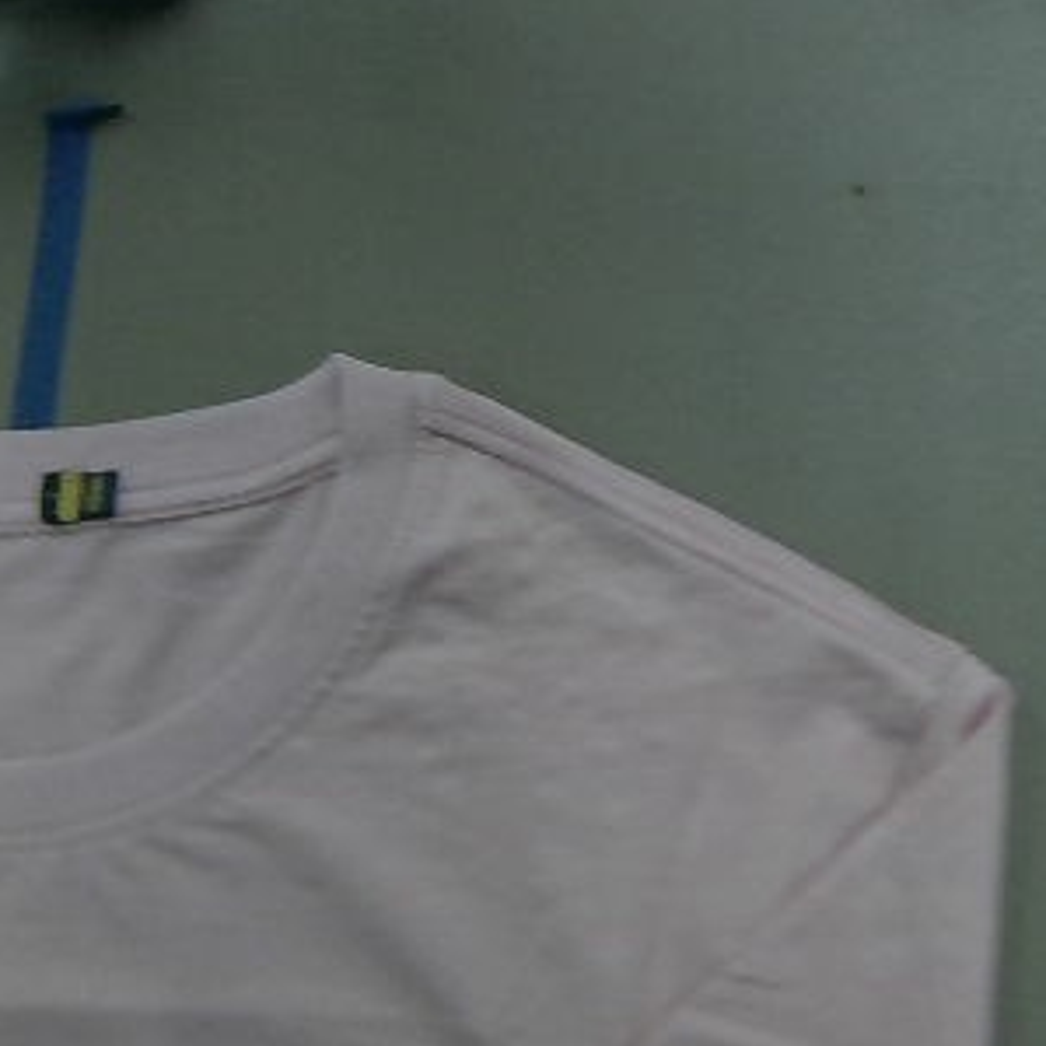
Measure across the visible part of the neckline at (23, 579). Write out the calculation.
Actual size ≈ 9.1 cm
Edge pixels: (18, 845), (27, 433)
Apparent size = √((27 - 18)² + (845 - 433)²) = 412 px
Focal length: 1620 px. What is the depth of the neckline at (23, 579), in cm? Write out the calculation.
Depth = focal length · actual size / apparent size = 1620 · 9.1 / 412 = 35.8 cm
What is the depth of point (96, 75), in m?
0.386
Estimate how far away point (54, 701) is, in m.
0.352
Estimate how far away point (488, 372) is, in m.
0.369
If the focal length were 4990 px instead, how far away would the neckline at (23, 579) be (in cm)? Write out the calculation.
Depth = focal length · actual size / apparent size = 4990 · 9.1 / 412 = 110.2 cm
